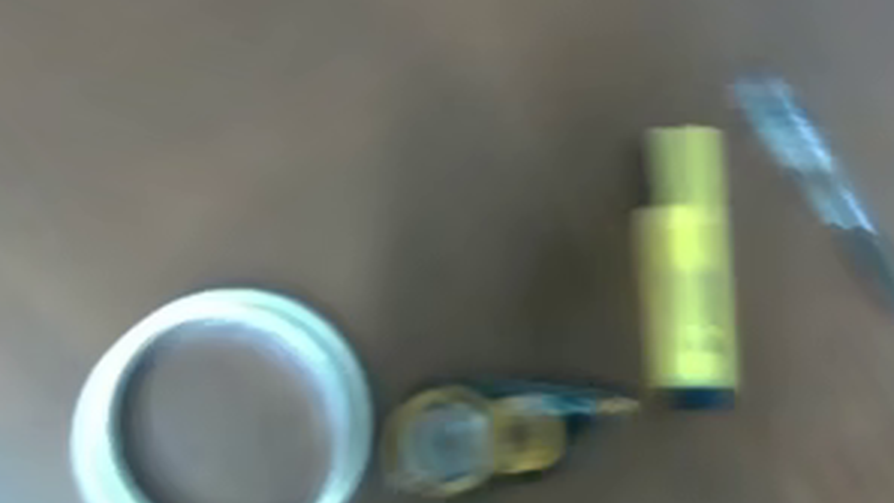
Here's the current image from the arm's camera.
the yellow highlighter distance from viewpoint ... 39.6cm.
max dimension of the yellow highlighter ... 11.6cm.
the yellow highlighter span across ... 3.7cm.
